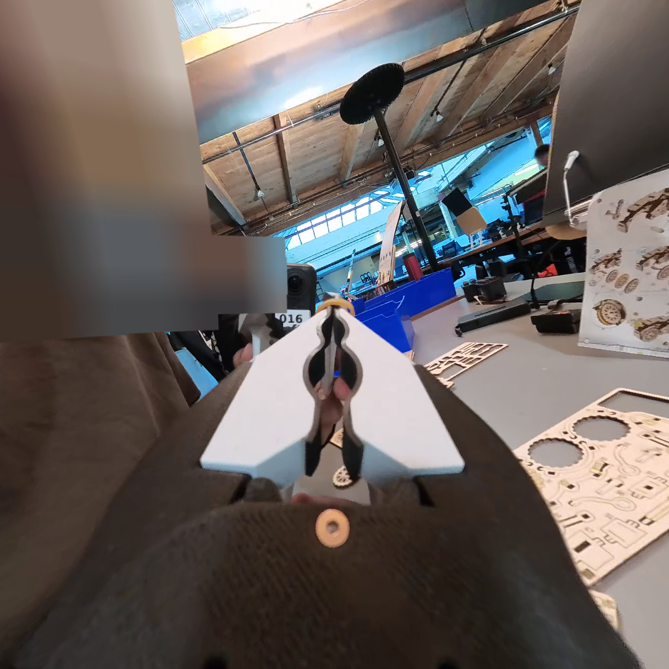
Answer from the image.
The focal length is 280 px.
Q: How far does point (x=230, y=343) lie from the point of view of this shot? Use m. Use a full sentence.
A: The camera is separated from point (x=230, y=343) by 0.743 meters.
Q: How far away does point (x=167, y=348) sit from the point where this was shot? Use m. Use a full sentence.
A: The camera is separated from point (x=167, y=348) by 0.356 meters.
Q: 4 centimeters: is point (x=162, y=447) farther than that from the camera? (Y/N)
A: Y
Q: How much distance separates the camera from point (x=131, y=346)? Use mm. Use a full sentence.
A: Point (x=131, y=346) appears at a camera distance of 281 millimeters.
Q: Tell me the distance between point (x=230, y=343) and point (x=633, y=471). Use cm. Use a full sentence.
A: Measured point to point, point (x=230, y=343) and point (x=633, y=471) are 73.4 centimeters apart.
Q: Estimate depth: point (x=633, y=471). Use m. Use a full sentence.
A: Point (x=633, y=471) lies at roughly 0.173 meters from the camera.
